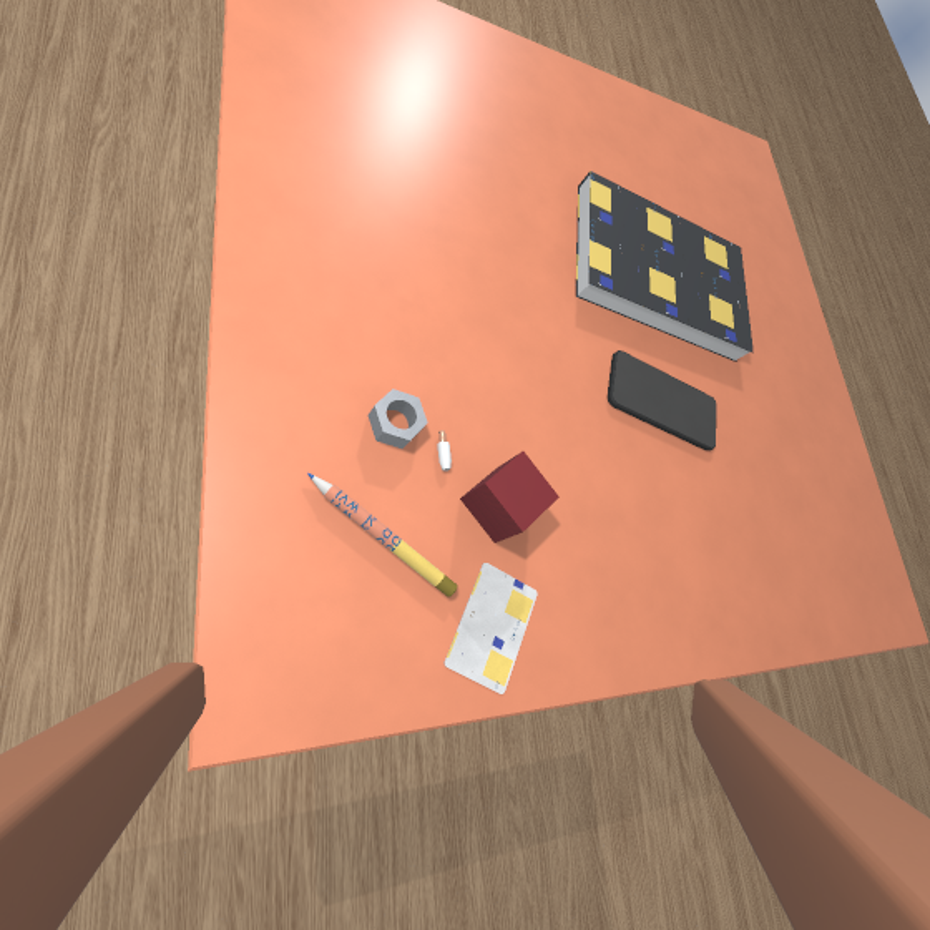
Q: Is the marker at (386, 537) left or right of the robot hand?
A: left
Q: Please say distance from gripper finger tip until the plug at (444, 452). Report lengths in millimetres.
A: 333
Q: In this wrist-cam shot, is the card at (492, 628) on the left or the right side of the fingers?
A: right
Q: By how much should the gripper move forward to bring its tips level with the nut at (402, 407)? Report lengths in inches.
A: 13.2
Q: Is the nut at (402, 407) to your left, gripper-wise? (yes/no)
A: Yes
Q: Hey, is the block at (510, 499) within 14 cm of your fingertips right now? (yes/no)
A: No
